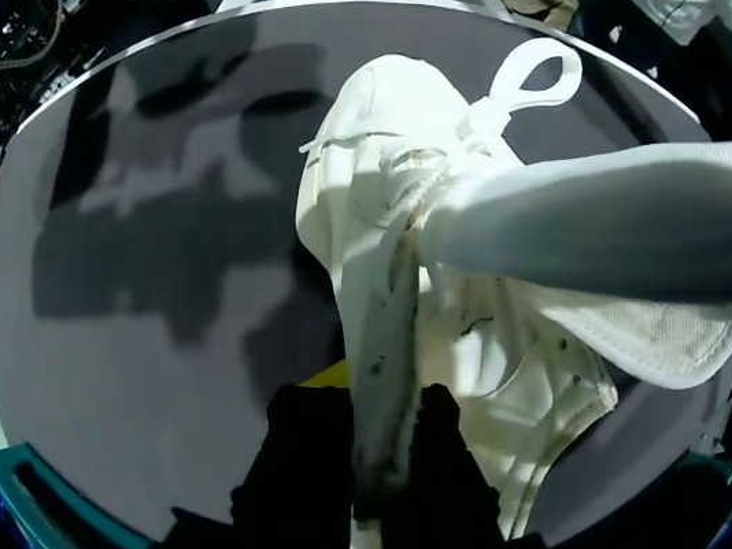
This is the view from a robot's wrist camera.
The point at 202,259 — depth (cm)? Leave out the unit. 17.8
Is the point at 265,200 more than 24 cm from where the picture was taken? no
please estimate depth for the point at 241,327
(Unit: cm) Leave out the unit. 17.4
camera to the point at 215,423 longer than camera to the point at 269,92? no
distance from the point at 265,200 to the point at 215,423 (cm)? Leave out the unit. 16.2
